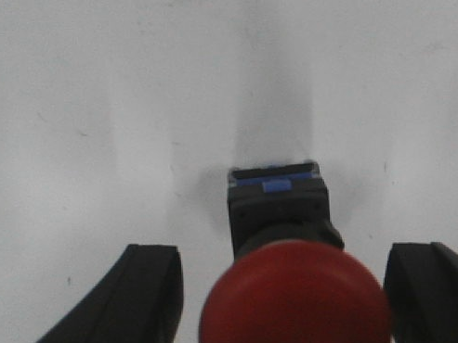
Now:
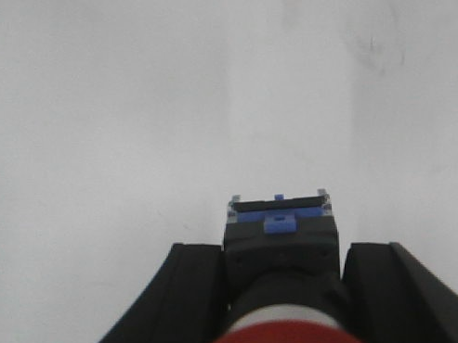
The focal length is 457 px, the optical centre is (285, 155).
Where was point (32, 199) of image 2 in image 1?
out of view
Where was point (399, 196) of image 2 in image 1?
[377, 96]
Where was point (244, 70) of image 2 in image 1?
out of view
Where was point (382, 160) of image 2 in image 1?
[356, 48]
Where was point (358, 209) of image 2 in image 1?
[323, 114]
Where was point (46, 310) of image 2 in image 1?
out of view
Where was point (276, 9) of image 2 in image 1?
out of view
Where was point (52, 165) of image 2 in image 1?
out of view
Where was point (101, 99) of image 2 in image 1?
out of view
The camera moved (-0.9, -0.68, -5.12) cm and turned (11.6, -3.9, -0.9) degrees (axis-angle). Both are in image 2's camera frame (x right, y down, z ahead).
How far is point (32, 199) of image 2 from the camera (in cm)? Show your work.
In image 1: out of view, so can't triangulate
Depth by eye ≈ 20.7 cm
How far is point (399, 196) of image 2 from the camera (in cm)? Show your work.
In image 1: (377, 96)
Lens distortion: small
With the camera's turn undone = (377, 96) rotated by (-11.6, 3.9, 0.9) degrees = (410, 190)
Disparity in x = 410 - 399 = 11 px
Pixels from centre = 410 - 285 = 125 px
Depth = (focal length * move right - pixels from centre * move ahead) / disparity = (457 * (-0.9) - 125 * (-5.12)) / 11 = (-411.3 - (-640)) / 11 = 228.7 / 11 = 20.8 cm
